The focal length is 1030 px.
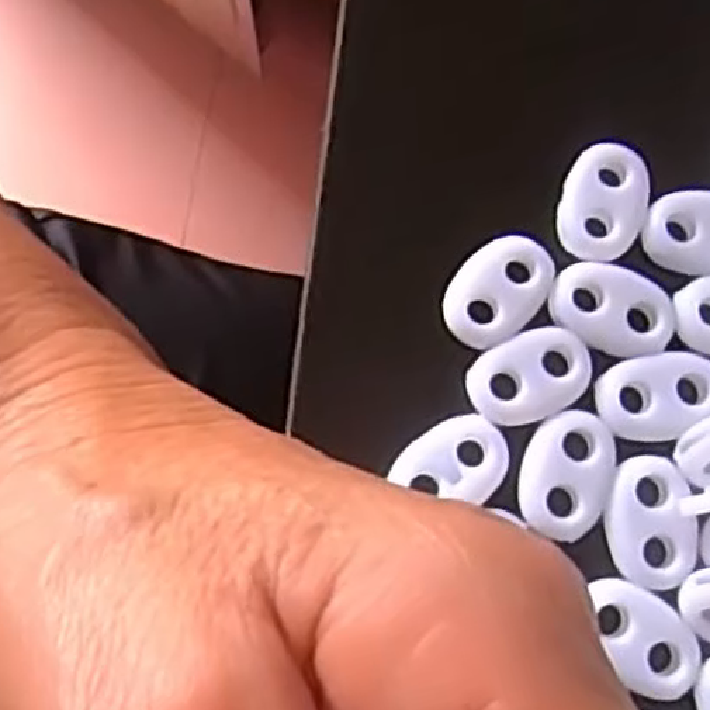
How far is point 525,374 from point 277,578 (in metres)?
0.083

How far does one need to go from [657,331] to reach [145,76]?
962mm

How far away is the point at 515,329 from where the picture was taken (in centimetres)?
18.7

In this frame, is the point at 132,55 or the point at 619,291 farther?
the point at 132,55

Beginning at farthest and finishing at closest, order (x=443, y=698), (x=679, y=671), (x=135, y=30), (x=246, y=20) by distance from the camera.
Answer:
(x=135, y=30) > (x=246, y=20) > (x=679, y=671) > (x=443, y=698)

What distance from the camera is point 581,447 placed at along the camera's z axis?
18.6 centimetres

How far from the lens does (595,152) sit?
193mm

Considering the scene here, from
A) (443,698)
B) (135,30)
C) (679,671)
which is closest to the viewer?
(443,698)

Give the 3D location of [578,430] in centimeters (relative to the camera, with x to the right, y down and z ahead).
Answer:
(3.9, 1.3, 18.5)

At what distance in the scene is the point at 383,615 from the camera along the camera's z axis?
0.112 metres

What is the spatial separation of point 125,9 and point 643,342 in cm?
96.4

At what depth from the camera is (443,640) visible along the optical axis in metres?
0.110

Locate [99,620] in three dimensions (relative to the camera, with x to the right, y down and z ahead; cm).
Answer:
(-2.8, 2.9, 11.3)

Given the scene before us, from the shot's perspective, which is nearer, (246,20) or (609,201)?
(609,201)

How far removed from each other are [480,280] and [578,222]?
0.075 feet

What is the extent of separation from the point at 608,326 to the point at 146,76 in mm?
958

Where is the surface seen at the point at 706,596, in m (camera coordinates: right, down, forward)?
(0.058, 0.040, 0.176)

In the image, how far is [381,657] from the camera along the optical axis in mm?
110

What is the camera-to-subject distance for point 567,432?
185 mm

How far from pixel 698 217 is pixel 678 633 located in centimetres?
7.4

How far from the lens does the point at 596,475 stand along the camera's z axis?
0.182 metres

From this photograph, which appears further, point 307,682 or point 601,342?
point 601,342

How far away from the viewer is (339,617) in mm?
112
